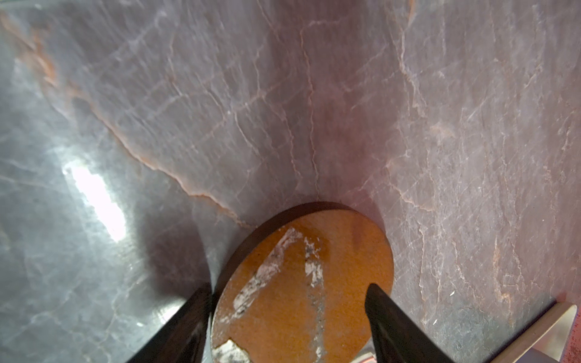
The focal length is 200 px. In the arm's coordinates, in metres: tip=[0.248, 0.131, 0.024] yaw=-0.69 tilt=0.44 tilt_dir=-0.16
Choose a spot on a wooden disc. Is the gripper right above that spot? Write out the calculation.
Wooden disc: at (289, 314)
Where the gripper would land: (283, 291)
Error right in the picture ≈ 0.004 m
Error up in the picture ≈ -0.015 m
Picture right, in the arm's axes = (cos(yaw), sin(yaw)) = (cos(-0.69), sin(-0.69)) = (0.771, -0.637)
Picture up, in the arm's axes = (-sin(yaw), cos(yaw)) = (0.637, 0.771)
Move = error right · picture right + error up · picture up = 0.004 · (0.771, -0.637) + (-0.015) · (0.637, 0.771) = (-0.006, -0.014) m
Goal = tip + move = (0.248, 0.131) + (-0.006, -0.014) = (0.242, 0.117) m
Length of the move = √((-0.006)² + (-0.014)²) = 0.015 m
Lined up (within 0.02 m)? 0.015 < 0.02, so yes
